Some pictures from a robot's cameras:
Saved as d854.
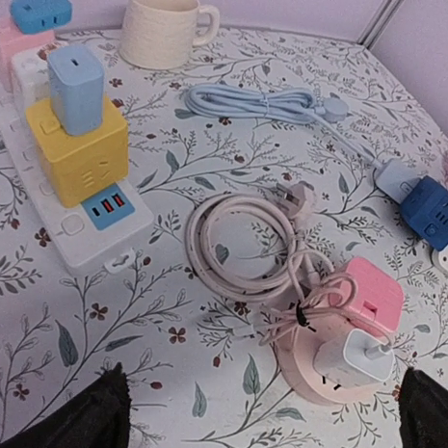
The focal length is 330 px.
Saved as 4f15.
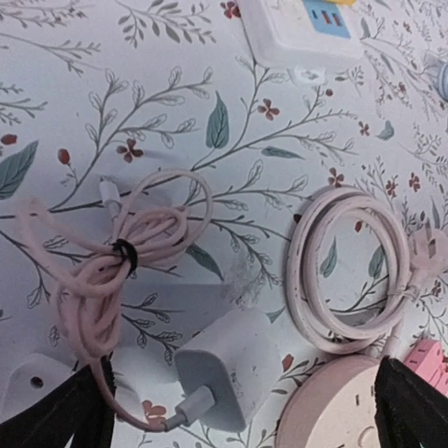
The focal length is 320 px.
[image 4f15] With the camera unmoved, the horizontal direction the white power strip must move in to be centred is left.
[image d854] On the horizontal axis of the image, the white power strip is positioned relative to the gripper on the left.
